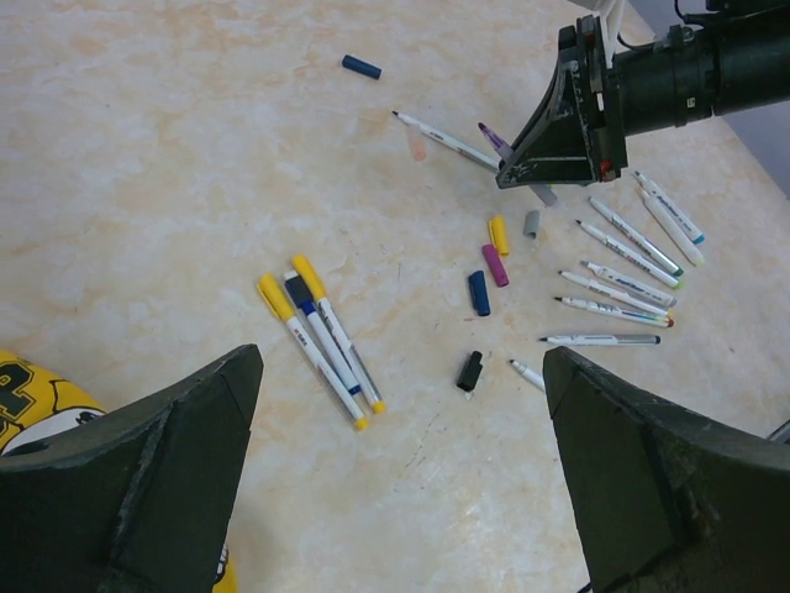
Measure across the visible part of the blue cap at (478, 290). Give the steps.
Real span ≈ 4.0 cm
Opposite edges: (475, 272), (482, 315)
Apparent span = √((482 - 475)² + (315 - 272)²) = 44 px
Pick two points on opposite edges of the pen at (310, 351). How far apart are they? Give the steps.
Real span ≈ 13.8 cm
Opposite edges: (262, 278), (361, 428)
Apparent span = √((361 - 262)² + (428 - 278)²) = 180 px
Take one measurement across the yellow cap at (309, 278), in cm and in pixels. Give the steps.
Real span ≈ 4.0 cm
Opposite edges: (296, 256), (321, 297)
Apparent span = √((321 - 296)² + (297 - 256)²) = 48 px
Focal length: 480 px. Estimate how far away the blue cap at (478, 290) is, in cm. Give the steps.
Distance from the camera = focal length · real span / apparent span = 480 · 4.0 / 44 = 43.6 cm
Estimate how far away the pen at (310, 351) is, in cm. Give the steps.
Distance from the camera = focal length · real span / apparent span = 480 · 13.8 / 180 = 36.8 cm
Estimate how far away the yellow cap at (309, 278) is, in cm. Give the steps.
Distance from the camera = focal length · real span / apparent span = 480 · 4.0 / 48 = 40.0 cm
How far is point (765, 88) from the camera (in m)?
0.29
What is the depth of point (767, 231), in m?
0.61
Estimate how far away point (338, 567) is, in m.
0.32
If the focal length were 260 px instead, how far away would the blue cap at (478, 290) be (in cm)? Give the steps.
Distance from the camera = focal length · real span / apparent span = 260 · 4.0 / 44 = 23.6 cm
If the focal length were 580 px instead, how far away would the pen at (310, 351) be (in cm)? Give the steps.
Distance from the camera = focal length · real span / apparent span = 580 · 13.8 / 180 = 44.5 cm
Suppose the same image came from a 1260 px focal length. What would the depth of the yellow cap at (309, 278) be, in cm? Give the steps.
Distance from the camera = focal length · real span / apparent span = 1260 · 4.0 / 48 = 105.0 cm
